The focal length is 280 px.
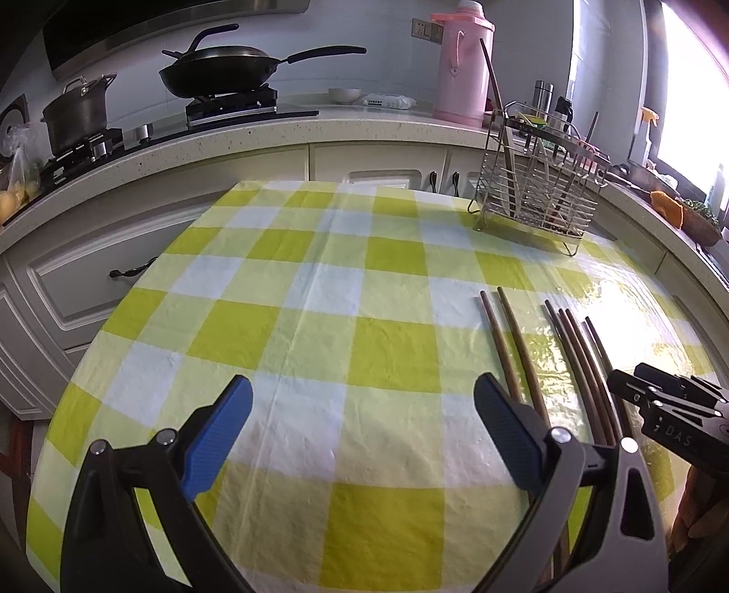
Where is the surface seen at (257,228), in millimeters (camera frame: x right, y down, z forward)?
(-117, -80, 290)

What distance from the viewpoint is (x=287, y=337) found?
18.4cm

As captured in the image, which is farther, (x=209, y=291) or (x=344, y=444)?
(x=209, y=291)

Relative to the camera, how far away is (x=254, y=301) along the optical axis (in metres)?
0.207

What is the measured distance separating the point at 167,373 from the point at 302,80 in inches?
39.93

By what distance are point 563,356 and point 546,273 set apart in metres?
0.124

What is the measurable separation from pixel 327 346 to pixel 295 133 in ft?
1.172

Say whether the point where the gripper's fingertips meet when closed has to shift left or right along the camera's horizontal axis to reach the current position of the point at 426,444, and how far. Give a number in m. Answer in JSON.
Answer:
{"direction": "right", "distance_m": 0.035}

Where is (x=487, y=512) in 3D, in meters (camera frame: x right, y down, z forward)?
(0.064, 0.110, 0.104)

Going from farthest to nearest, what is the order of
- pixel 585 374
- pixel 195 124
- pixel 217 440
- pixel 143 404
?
pixel 195 124
pixel 585 374
pixel 143 404
pixel 217 440

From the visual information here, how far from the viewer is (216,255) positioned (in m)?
0.249

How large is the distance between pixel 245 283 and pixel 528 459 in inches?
8.88

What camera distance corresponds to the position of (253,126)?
0.341m

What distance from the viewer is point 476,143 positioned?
50.0cm

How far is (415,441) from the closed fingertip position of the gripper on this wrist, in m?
0.050

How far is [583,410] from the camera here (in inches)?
5.69

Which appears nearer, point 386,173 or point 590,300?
point 590,300

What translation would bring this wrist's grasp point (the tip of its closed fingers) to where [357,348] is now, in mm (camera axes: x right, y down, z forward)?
(-3, -3, 51)

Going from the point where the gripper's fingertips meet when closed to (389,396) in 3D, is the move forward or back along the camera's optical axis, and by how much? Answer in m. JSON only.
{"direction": "forward", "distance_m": 0.026}

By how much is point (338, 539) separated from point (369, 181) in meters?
0.544

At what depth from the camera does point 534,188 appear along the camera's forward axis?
0.901 feet

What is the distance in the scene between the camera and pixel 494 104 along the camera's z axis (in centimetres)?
81.7

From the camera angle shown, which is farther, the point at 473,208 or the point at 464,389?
the point at 473,208

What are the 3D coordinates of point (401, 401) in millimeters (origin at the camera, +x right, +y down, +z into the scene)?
(22, 58, 154)

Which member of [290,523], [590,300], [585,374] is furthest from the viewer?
[590,300]

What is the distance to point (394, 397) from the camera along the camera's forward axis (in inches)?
6.15

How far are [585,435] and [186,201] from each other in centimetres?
58.9
